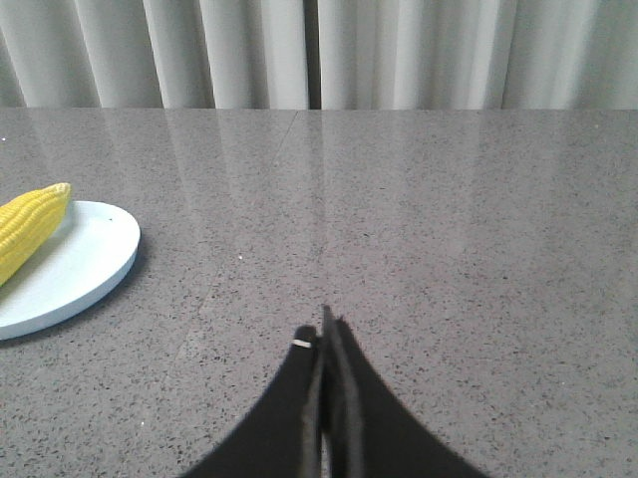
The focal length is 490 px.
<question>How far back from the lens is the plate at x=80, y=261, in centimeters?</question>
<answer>It's about 43.3 cm away.</answer>
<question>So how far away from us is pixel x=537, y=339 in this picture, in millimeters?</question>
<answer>338 mm or so.</answer>
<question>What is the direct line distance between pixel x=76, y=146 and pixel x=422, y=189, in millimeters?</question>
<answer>I get 469 mm.</answer>
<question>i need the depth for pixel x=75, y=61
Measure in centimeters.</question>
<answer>Roughly 81.1 cm from the viewpoint.</answer>
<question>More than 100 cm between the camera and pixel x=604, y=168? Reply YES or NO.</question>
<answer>NO</answer>
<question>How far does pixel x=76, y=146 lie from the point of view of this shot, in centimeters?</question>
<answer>It's about 67.4 cm away.</answer>
